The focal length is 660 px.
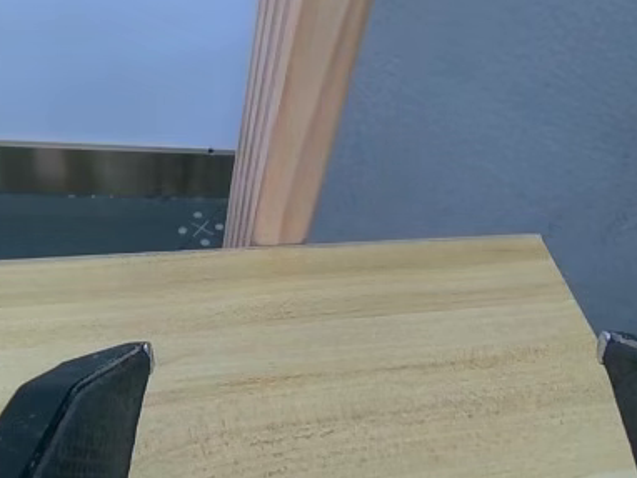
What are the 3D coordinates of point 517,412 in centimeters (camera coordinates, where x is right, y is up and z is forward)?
(6.5, -5.7, 20.8)

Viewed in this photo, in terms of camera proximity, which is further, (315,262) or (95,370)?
(315,262)

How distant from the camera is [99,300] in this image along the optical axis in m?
0.212

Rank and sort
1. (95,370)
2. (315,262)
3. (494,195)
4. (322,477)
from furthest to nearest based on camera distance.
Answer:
(494,195), (315,262), (322,477), (95,370)

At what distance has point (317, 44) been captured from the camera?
20.5cm

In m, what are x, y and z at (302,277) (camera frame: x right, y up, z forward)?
(-0.006, -0.014, 0.239)

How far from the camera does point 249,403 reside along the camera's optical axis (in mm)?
193

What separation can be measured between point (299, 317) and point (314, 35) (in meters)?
0.091

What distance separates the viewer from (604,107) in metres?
0.561

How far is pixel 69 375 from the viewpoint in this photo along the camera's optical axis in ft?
0.268

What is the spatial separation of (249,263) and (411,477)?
0.097m

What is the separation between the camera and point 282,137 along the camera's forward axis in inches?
8.76

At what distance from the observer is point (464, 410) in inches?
8.05

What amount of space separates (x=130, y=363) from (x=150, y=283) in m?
0.131

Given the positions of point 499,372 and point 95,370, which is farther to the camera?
point 499,372

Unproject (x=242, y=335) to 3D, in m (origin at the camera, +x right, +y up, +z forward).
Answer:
(-0.025, -0.032, 0.213)

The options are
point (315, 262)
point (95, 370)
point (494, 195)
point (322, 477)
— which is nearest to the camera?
point (95, 370)

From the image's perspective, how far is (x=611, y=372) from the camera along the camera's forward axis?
0.337 ft

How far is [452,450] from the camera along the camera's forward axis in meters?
0.192

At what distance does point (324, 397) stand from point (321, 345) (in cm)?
2.1

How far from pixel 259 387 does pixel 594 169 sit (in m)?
0.522

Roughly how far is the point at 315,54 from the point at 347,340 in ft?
0.306
